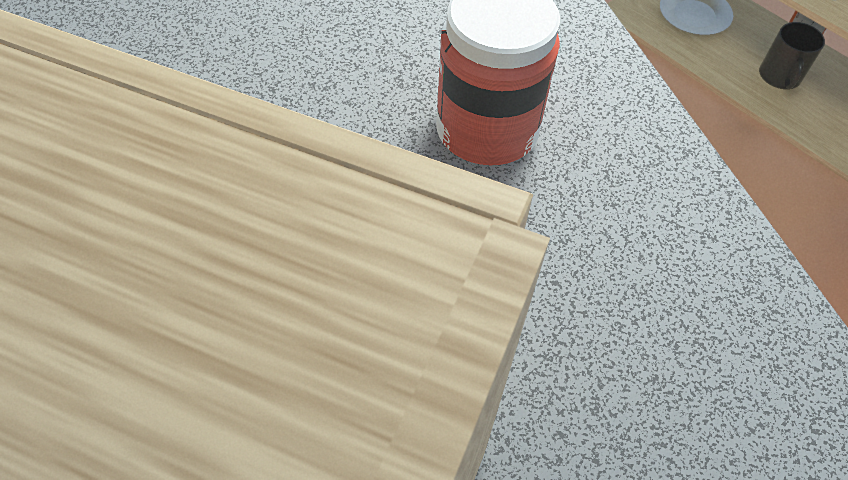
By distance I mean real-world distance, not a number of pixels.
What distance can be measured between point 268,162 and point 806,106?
5.181ft

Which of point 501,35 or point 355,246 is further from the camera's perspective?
point 501,35

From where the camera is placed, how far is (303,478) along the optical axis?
178mm

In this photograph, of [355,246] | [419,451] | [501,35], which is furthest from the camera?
[501,35]

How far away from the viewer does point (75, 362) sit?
0.193m

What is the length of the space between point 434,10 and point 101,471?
479 millimetres

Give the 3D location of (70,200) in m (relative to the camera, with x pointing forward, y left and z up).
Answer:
(0.221, 0.106, 0.012)

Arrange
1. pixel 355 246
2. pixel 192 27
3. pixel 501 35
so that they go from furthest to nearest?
pixel 192 27 → pixel 501 35 → pixel 355 246

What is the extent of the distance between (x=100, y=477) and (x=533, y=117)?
0.352 m

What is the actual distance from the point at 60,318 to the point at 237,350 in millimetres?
50

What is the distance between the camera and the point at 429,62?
0.552 metres

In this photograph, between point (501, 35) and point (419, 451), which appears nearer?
point (419, 451)

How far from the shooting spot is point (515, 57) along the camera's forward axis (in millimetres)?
416

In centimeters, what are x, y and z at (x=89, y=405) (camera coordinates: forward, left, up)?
(18.7, 8.5, -4.2)

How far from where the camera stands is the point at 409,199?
224 millimetres

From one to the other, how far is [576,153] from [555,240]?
0.246 ft

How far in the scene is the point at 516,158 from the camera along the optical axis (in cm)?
49.3

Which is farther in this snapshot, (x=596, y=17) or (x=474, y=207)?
(x=596, y=17)

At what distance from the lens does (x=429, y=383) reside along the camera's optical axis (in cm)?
19.1

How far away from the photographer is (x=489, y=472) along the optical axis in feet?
1.267

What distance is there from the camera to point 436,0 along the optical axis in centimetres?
59.1

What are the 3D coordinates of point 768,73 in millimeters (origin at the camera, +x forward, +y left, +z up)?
(1558, -731, 353)

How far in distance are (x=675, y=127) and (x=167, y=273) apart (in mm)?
412
